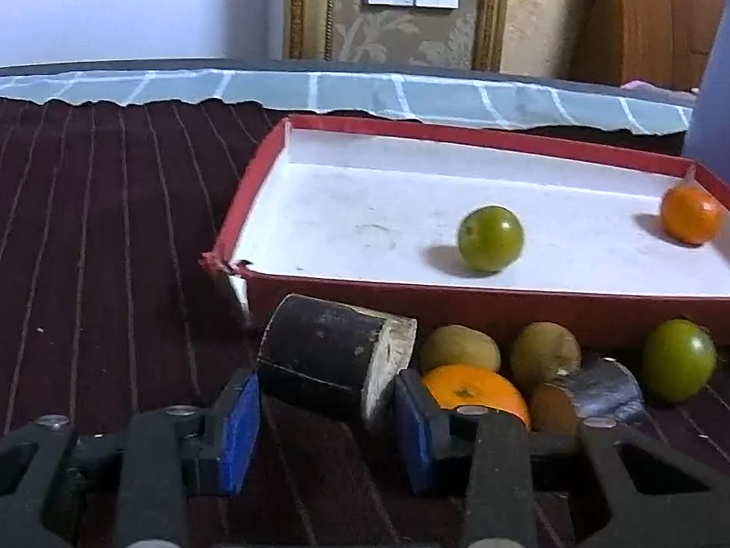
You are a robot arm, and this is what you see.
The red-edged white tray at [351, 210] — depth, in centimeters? 34.5 centimeters.
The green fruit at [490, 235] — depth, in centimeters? 27.9 centimeters.
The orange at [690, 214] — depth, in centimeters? 32.5 centimeters.
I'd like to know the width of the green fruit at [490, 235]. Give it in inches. 1.3 inches.
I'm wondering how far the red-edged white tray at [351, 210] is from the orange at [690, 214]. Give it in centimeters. 22.0 centimeters.
